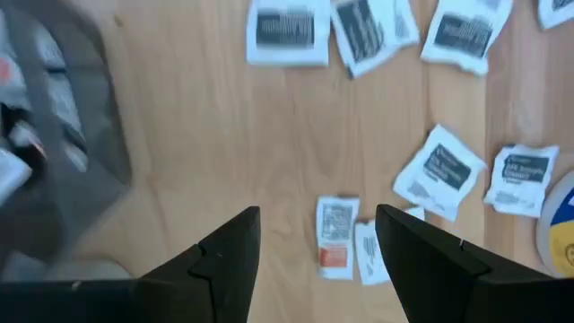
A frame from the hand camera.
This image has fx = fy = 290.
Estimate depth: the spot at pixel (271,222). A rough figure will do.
8 in
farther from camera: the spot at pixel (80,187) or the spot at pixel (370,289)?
The spot at pixel (370,289)
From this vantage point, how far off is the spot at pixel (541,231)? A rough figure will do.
9 in
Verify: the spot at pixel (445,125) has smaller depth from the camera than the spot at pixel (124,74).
No
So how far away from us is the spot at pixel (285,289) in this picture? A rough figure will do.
8 in
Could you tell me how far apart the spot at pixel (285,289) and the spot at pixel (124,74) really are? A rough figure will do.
7 in
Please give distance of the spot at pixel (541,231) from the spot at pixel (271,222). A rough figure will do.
8 in
